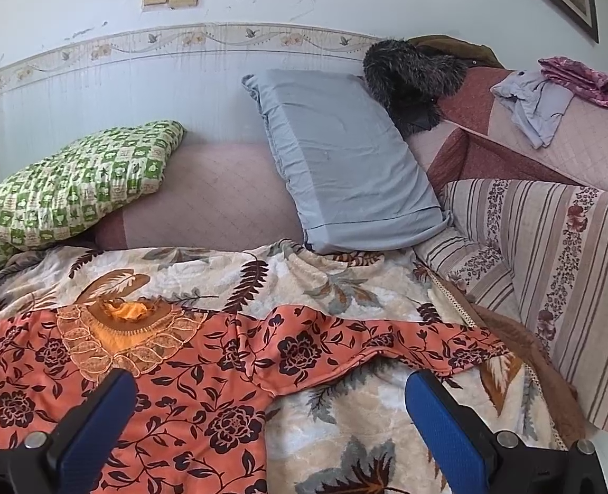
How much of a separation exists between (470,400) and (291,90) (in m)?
0.792

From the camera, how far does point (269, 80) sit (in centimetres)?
79.8

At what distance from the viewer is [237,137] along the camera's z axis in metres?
0.967

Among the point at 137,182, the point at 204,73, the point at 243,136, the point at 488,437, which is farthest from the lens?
the point at 243,136

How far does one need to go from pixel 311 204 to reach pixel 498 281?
1.461 ft

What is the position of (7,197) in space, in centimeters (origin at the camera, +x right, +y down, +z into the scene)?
(-68.7, -13.7, 52.2)

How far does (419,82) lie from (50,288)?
1.073 metres

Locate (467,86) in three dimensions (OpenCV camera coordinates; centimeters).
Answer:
(46.3, -45.0, 74.3)

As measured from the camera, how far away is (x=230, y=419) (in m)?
0.340

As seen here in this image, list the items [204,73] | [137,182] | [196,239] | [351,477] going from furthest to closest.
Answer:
1. [204,73]
2. [196,239]
3. [137,182]
4. [351,477]

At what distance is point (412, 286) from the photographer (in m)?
0.676

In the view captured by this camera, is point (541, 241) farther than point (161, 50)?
No

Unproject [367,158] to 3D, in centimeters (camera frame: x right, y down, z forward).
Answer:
(15.7, -21.3, 75.9)

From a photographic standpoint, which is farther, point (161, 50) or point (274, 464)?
point (161, 50)

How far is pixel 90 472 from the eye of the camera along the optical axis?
0.192 feet

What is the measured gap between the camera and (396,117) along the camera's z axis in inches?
35.43

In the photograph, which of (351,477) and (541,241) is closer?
(351,477)

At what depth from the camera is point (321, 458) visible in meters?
0.308

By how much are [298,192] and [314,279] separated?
0.199 metres

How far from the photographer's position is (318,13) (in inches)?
33.22

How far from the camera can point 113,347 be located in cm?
43.1

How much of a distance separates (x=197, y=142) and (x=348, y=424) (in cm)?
88.9

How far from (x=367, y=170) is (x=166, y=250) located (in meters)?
0.498
